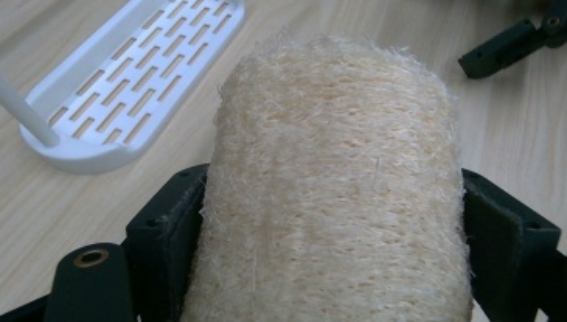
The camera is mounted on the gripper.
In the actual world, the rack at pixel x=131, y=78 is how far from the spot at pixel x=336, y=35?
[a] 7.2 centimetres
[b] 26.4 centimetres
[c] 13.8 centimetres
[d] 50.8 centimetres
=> [c] 13.8 centimetres
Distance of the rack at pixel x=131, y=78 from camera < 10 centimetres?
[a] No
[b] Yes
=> [a] No
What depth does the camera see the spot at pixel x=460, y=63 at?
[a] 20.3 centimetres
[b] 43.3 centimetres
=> [a] 20.3 centimetres
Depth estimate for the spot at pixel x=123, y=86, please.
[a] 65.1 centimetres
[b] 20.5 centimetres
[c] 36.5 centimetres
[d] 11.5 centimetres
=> [b] 20.5 centimetres
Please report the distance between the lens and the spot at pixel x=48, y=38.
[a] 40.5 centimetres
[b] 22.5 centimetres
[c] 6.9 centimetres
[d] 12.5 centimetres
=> [b] 22.5 centimetres
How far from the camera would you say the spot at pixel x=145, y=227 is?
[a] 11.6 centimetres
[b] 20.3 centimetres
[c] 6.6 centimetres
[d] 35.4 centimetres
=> [c] 6.6 centimetres
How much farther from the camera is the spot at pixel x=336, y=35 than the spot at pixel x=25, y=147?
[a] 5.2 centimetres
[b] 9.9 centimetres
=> [a] 5.2 centimetres
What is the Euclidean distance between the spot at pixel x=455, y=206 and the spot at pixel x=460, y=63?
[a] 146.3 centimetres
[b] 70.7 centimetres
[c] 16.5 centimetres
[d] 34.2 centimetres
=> [c] 16.5 centimetres
